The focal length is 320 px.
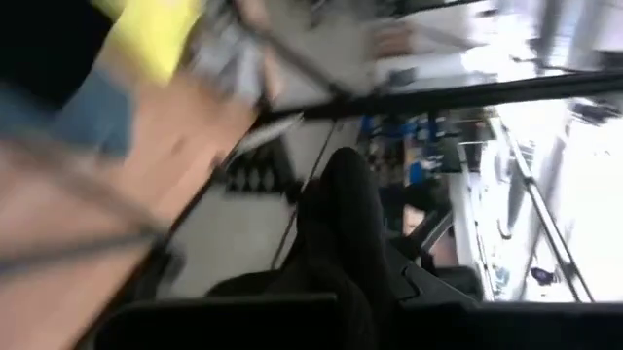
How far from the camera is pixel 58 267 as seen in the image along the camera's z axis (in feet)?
1.103

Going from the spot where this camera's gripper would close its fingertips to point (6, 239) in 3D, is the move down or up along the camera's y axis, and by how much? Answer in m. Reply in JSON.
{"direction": "down", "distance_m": 0.039}

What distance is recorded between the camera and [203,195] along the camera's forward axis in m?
0.573

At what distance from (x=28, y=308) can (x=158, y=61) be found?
32.6cm

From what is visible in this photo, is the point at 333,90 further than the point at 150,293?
Yes

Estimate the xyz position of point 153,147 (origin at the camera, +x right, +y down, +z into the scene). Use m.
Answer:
(-0.238, -0.046, 0.465)

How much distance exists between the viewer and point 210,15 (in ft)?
1.823

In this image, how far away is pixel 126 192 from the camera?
16.45 inches

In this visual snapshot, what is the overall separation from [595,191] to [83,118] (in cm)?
469.6

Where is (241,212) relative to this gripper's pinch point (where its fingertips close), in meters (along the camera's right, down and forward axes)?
(-0.571, 0.247, 2.342)

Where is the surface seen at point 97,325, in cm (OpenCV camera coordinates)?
(-26.2, 17.8, 37.7)

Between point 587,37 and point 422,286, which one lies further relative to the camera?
point 587,37

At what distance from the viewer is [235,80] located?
588 mm

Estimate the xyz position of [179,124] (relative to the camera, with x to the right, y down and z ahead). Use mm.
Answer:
(-221, -88, 517)

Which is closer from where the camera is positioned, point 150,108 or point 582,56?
point 150,108

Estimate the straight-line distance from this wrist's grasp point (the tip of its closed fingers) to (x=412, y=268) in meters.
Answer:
0.041

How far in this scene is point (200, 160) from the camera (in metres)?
0.563

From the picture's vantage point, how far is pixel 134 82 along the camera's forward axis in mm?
436

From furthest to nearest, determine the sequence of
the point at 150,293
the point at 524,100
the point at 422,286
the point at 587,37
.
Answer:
1. the point at 587,37
2. the point at 524,100
3. the point at 150,293
4. the point at 422,286

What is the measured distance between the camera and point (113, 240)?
1.295 ft

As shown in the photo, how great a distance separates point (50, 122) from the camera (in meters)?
0.321

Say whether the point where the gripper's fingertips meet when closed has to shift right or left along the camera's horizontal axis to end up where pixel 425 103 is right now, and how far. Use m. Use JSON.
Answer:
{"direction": "right", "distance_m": 0.221}

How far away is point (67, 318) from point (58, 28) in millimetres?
302

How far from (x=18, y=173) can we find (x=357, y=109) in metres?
0.567

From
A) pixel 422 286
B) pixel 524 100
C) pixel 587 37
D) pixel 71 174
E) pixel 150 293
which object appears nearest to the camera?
pixel 422 286

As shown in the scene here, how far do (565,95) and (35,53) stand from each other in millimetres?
778

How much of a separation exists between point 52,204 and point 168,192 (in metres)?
0.169
